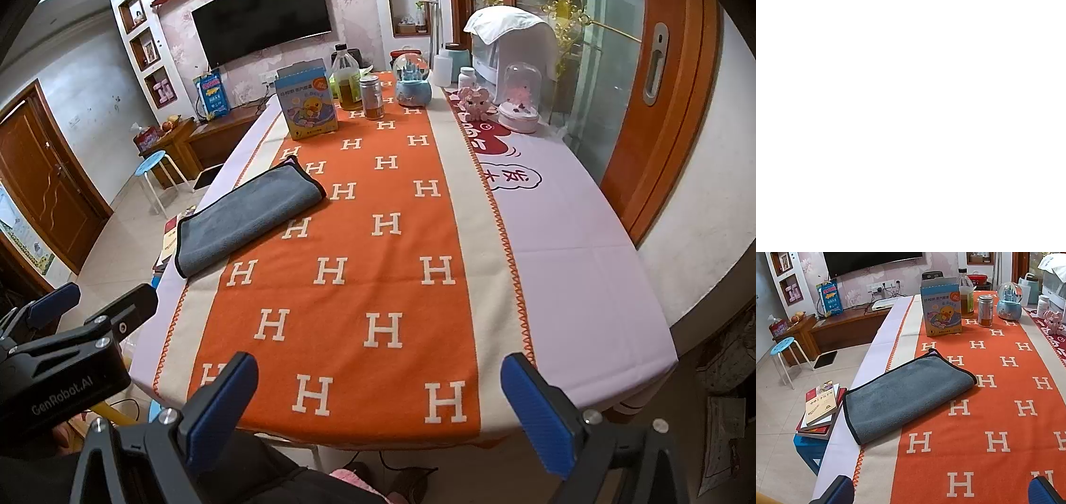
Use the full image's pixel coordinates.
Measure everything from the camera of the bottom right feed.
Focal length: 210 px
[request] distance from camera to the blue carton @ (941,311)?
A. 31.4cm B. 134.7cm C. 65.0cm D. 15.2cm
[reply] C.
[request] In terms of distance from the camera, does pixel (1051,358) exceed pixel (925,441)?
A. No B. Yes
[reply] B.
[request] Find the distance between the blue carton @ (941,311) and pixel (801,438).
A. 15.3cm B. 77.5cm C. 26.3cm D. 45.1cm
[reply] B.
[request] Which one is more in the foreground, the grey towel @ (906,396) or pixel (1055,430)?
A. the grey towel @ (906,396) B. pixel (1055,430)
[reply] B.
[request] So how far is the grey towel @ (906,396) from pixel (1028,335)?
A. 26.6cm B. 48.5cm
[reply] B.
[request] Guess how far pixel (1028,335) is from the lens.
A. 91.7cm B. 63.7cm C. 132.1cm D. 44.2cm
[reply] B.
